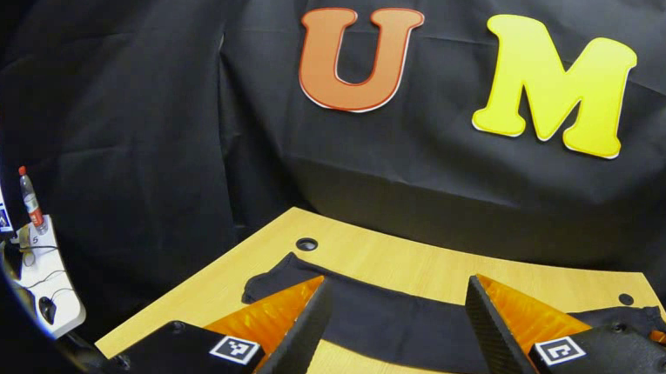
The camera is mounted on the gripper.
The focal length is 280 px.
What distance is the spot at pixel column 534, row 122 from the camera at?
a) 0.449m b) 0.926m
a) 0.449m
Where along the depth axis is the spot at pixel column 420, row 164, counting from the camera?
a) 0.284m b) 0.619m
b) 0.619m
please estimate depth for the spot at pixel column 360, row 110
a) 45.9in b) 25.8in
b) 25.8in
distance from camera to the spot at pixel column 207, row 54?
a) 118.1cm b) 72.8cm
b) 72.8cm
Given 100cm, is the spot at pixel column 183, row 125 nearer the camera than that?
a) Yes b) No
a) Yes
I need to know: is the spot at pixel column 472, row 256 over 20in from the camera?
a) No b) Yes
b) Yes
